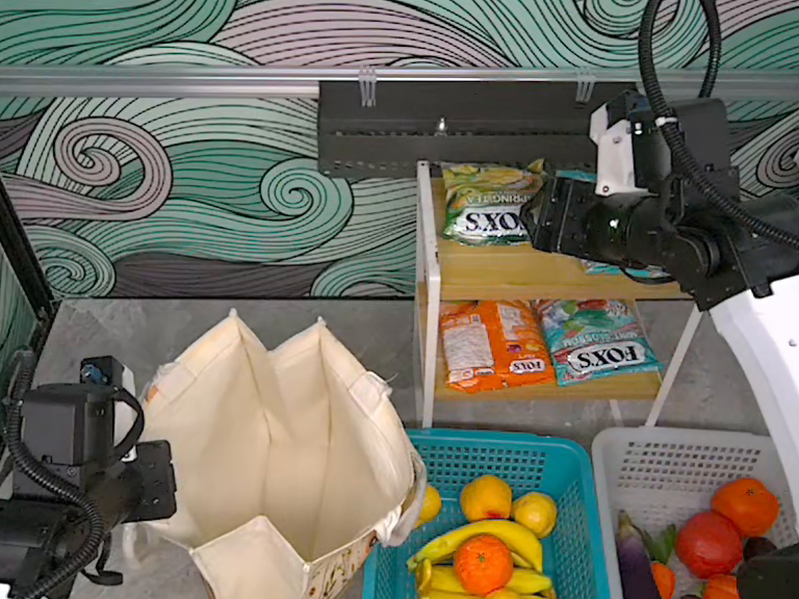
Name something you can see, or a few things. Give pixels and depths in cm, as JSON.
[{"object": "teal Fox's candy bag", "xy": [593, 341], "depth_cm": 92.8}]
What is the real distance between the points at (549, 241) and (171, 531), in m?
0.447
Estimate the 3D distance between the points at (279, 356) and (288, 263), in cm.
45.4
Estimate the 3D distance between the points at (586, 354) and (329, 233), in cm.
46.2
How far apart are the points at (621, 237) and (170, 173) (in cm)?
70.7
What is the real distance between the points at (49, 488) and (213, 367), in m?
0.299
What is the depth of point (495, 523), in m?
0.916
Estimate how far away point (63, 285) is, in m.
1.256
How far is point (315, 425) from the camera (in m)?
0.984
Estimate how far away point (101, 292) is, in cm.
126.8
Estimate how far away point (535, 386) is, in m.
0.916
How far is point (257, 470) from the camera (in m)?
1.012
